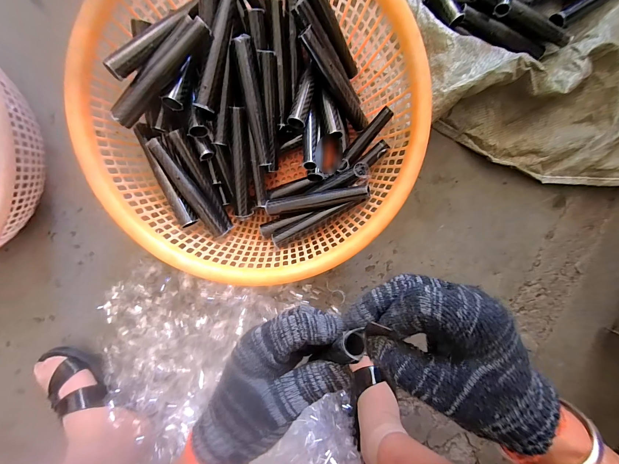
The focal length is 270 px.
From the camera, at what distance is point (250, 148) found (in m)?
0.378

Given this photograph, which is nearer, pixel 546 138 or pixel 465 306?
pixel 465 306

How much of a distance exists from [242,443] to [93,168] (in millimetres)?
325

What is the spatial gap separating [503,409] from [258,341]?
0.509ft

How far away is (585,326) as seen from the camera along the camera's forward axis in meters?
0.503

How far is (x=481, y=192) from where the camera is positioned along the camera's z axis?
454mm

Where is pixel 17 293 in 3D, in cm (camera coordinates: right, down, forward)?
(-49.9, 10.6, 46.7)

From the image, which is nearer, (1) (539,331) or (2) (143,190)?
(2) (143,190)

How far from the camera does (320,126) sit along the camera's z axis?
1.292 feet

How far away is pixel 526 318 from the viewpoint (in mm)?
501

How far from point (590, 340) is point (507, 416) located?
0.541 metres

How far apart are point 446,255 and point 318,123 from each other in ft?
1.027

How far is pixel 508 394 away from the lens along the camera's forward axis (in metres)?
0.154

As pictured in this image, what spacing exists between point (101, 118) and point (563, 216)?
2.357ft

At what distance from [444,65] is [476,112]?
0.355ft

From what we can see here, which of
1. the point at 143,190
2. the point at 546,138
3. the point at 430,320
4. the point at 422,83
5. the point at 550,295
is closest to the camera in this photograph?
the point at 430,320

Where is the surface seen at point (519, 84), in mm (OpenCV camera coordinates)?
(298, -209, 387)

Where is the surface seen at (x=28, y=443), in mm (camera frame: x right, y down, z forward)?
(-510, 385, 494)

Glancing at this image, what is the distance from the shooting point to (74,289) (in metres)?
0.465

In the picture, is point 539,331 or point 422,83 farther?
point 539,331

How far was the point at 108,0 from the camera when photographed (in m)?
0.294

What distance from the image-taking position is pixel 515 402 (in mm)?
154

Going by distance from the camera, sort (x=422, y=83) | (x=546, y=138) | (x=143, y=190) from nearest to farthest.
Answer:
(x=422, y=83) < (x=143, y=190) < (x=546, y=138)
